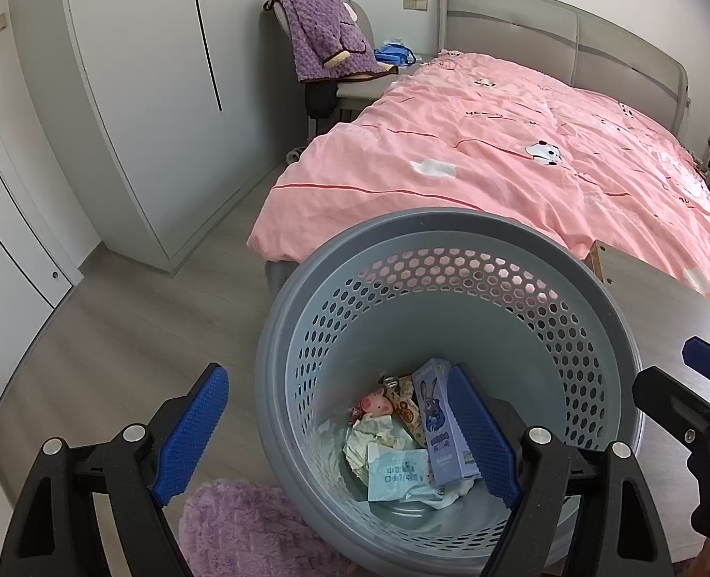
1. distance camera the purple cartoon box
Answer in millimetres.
320 mm
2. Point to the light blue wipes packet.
x=398, y=477
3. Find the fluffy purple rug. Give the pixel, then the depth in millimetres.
x=253, y=549, 202 mm
